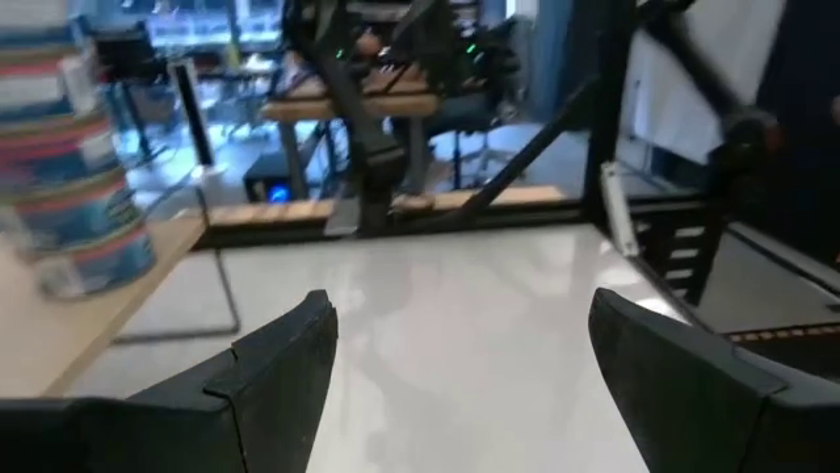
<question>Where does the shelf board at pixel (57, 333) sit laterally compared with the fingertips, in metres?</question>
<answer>left: 0.255 metres</answer>
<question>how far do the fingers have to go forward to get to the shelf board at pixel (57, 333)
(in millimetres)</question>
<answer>144 millimetres</answer>
